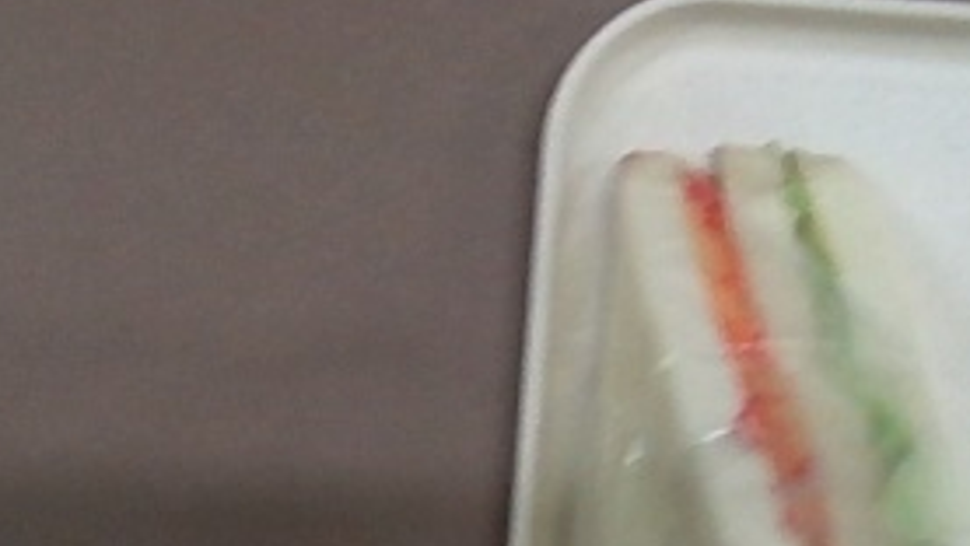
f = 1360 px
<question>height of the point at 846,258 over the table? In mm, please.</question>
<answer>28</answer>
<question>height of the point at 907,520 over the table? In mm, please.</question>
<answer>81</answer>
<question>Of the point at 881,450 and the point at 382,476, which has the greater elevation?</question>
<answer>point at 881,450</answer>
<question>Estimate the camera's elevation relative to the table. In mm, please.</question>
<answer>297</answer>
